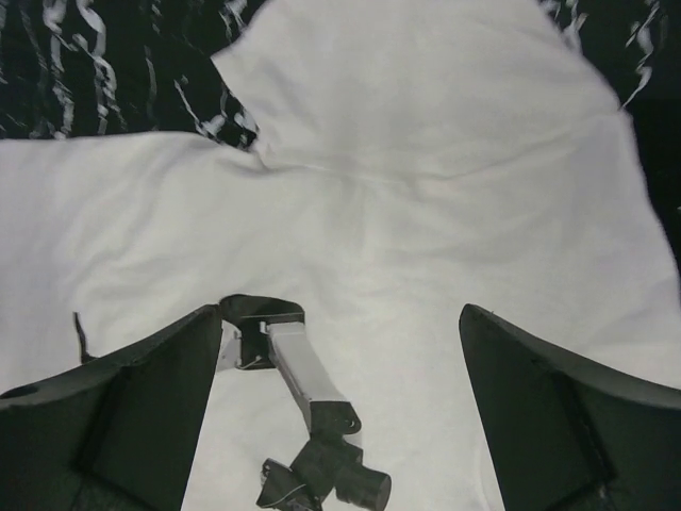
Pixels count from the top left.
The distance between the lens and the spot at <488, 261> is 25.8 cm.
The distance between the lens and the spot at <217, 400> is 34.7 cm.
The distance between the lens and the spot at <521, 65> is 23.6 cm.
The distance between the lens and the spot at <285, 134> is 29.2 cm.
